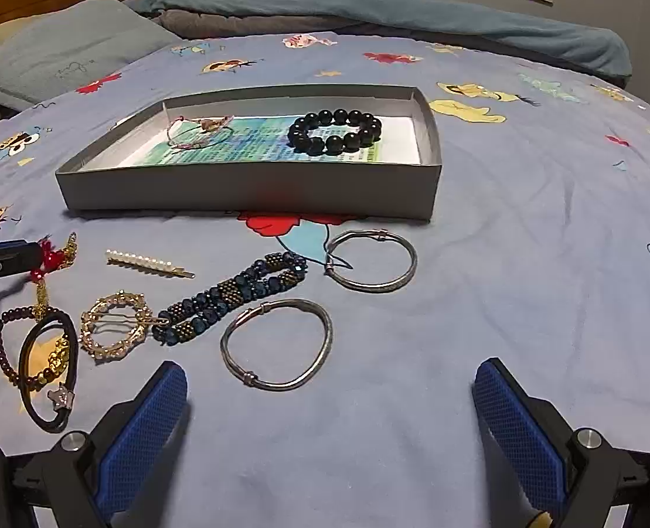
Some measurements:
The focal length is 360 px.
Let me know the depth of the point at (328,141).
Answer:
I'd say 28 centimetres.
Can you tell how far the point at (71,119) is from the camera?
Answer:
Close to 45 centimetres.
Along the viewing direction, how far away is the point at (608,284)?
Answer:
Somewhere near 16 centimetres.
